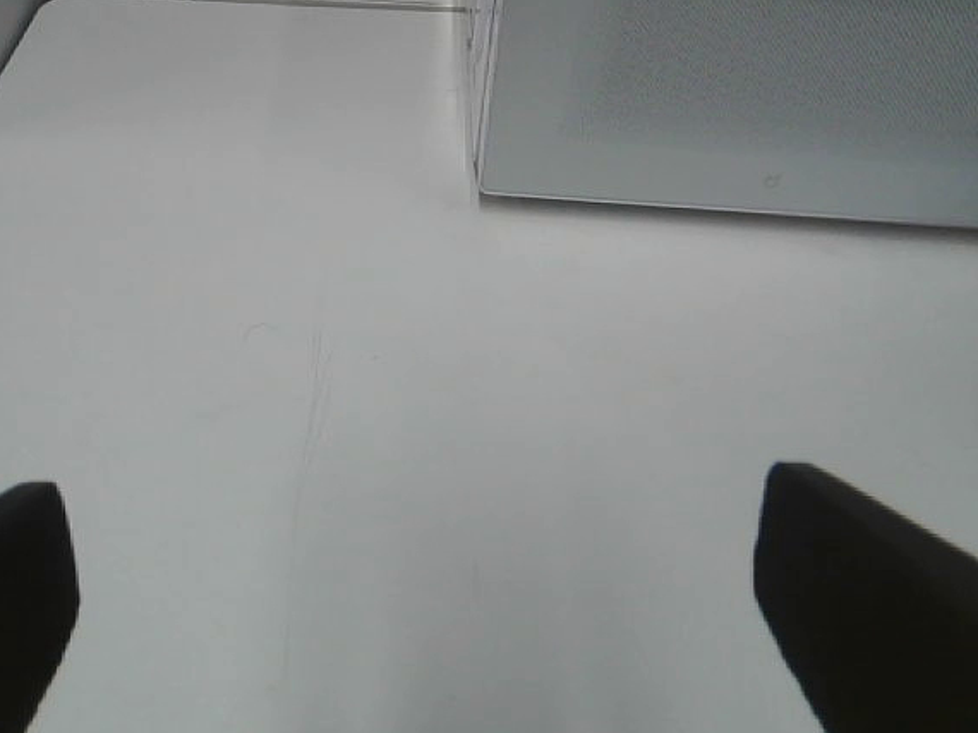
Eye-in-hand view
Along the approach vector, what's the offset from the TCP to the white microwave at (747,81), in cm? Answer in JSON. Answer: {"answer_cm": 36.9}
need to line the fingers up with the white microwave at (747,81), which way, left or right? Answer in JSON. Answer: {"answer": "right"}
